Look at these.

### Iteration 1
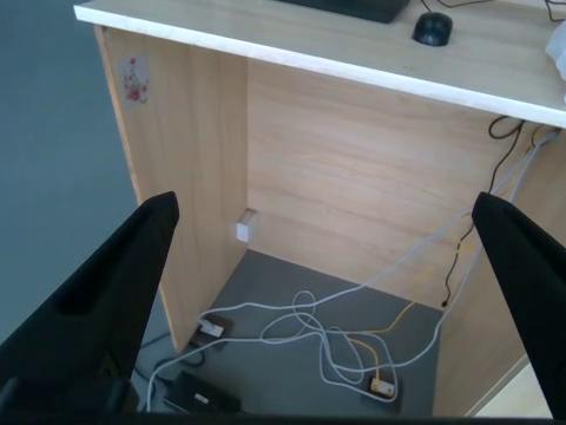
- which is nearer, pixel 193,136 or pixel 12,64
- Measured from the camera, the closer of pixel 193,136 and pixel 12,64 is pixel 193,136.

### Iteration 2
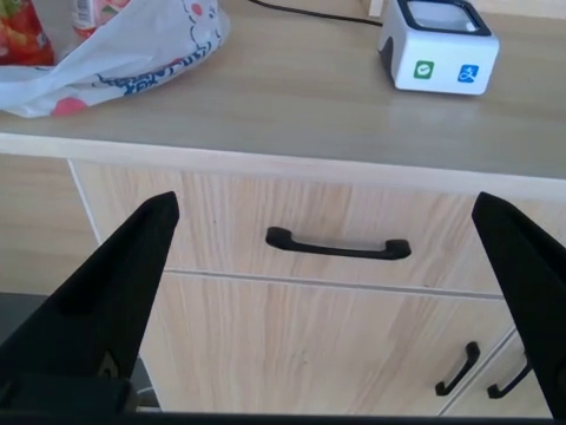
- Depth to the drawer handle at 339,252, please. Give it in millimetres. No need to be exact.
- The z-distance from the camera to the drawer handle at 339,252 is 337 mm.
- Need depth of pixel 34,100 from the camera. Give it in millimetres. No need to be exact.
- The estimated depth of pixel 34,100 from the camera is 298 mm.

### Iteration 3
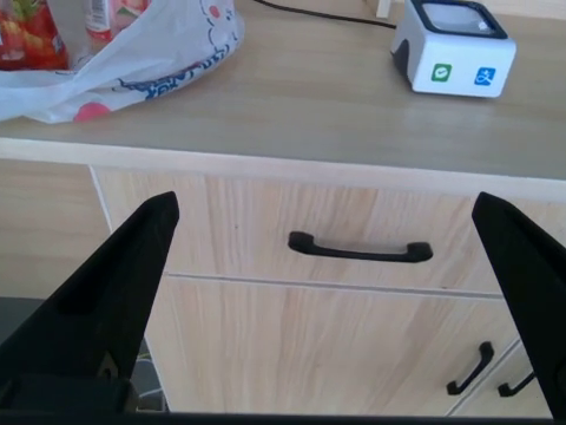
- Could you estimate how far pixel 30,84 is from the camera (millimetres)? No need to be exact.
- The camera is separated from pixel 30,84 by 288 mm.
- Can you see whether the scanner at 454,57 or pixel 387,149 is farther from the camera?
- Depth comparison of the scanner at 454,57 and pixel 387,149: the farther is the scanner at 454,57.
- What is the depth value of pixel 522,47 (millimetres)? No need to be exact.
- Relative to the camera, pixel 522,47 sits at a depth of 532 mm.
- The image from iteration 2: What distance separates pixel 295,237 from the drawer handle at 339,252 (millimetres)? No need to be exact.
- Measured point to point, pixel 295,237 and the drawer handle at 339,252 are 42 mm apart.
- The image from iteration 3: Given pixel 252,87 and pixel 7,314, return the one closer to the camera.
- From the camera's viewpoint, the closer of pixel 252,87 and pixel 7,314 is pixel 252,87.
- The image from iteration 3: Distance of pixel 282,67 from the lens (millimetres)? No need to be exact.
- The z-distance from the camera to pixel 282,67 is 419 mm.
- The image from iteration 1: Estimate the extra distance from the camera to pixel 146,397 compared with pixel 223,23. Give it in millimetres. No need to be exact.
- The offset in depth of pixel 146,397 relative to pixel 223,23 is 534 mm.
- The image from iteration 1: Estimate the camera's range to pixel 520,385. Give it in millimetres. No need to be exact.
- The camera is separated from pixel 520,385 by 680 mm.
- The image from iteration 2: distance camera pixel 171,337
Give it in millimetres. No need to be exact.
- The z-distance from the camera to pixel 171,337 is 482 mm.
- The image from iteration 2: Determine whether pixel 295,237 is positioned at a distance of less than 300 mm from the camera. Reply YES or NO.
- NO
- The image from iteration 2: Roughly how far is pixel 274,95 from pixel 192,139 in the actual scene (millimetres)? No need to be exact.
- The 3D distance between pixel 274,95 and pixel 192,139 comes to 105 mm.
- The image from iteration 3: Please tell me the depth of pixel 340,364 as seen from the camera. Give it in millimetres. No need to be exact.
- The depth at pixel 340,364 is 499 mm.
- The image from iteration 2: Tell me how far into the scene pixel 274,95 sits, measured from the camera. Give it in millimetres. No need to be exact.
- Measured from the camera, pixel 274,95 is 371 mm away.
